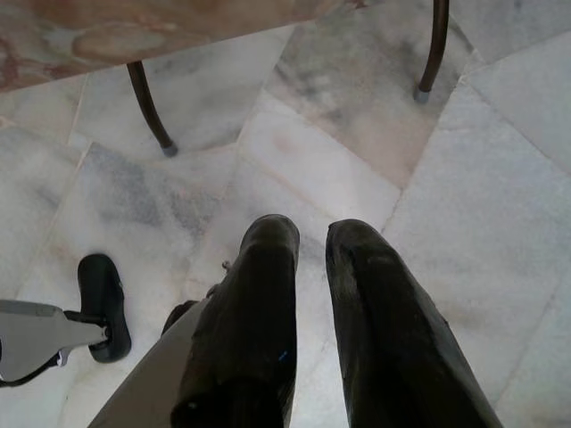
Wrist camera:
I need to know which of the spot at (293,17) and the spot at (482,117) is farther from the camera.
the spot at (482,117)
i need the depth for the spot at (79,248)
approximately 64.0cm
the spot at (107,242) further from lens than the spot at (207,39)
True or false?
true
